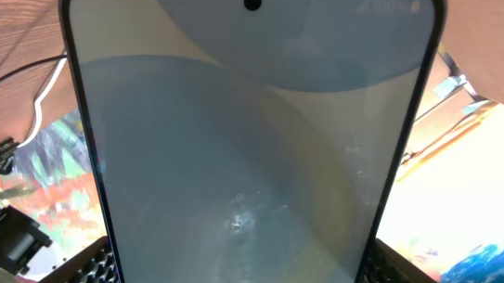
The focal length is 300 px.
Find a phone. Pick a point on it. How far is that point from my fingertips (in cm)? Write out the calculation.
Where the fingertips would meet: at (227, 253), depth ≈ 9.5 cm
Phone: at (250, 80), depth ≈ 6.8 cm
Ahead = object depth − fingertip depth = 6.8 − 9.5 = -2.7 cm
Right of the fingertips ≈ 0.5 cm
Down from the fingertips ≈ -4.9 cm
Distance = √(ahead² + right² + down²) = √((-2.7)² + 0.5² + (-4.9)²) = 5.6 cm
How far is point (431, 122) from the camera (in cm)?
90.4
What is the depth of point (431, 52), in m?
0.064
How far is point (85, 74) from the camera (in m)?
0.068
